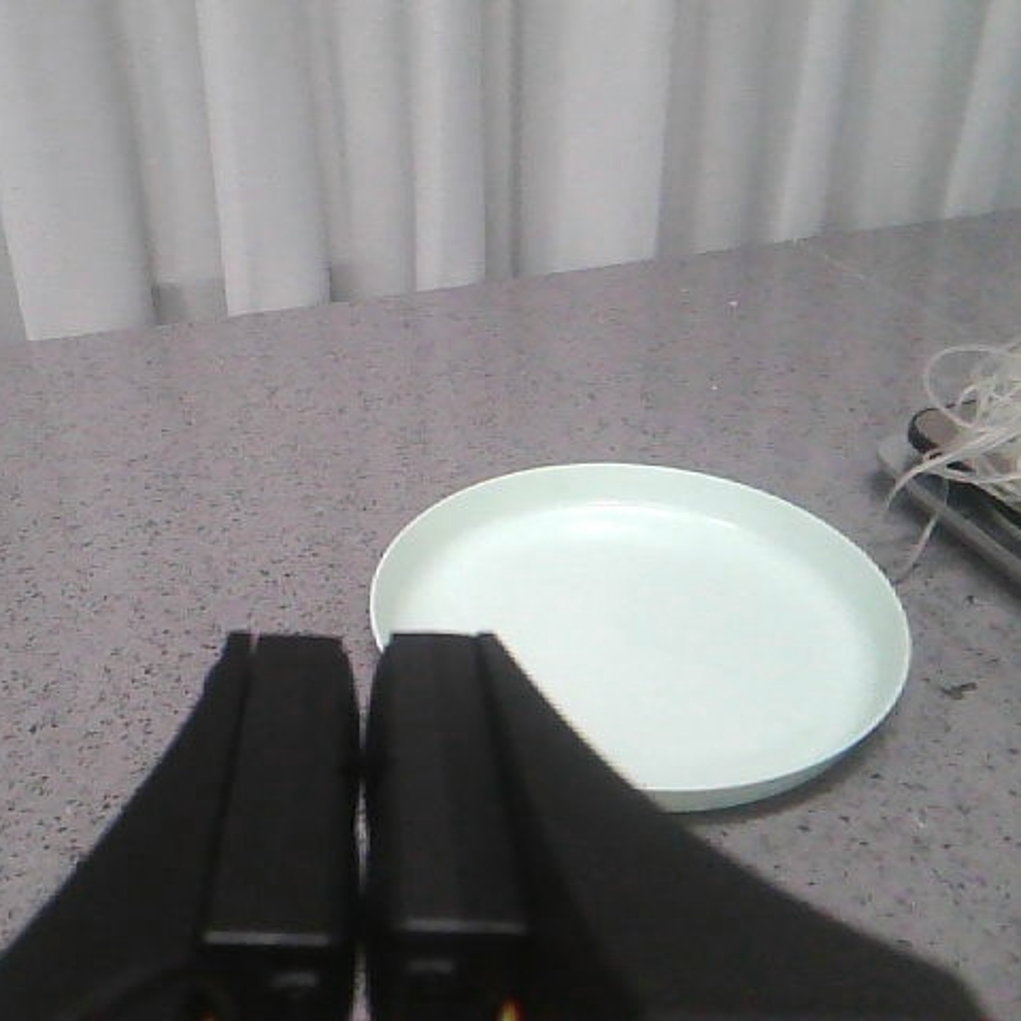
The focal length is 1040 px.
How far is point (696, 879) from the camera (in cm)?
7.1
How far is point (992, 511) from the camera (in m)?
0.39
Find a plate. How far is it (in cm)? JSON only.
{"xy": [703, 628], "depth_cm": 38.2}
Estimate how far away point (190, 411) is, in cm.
57.7
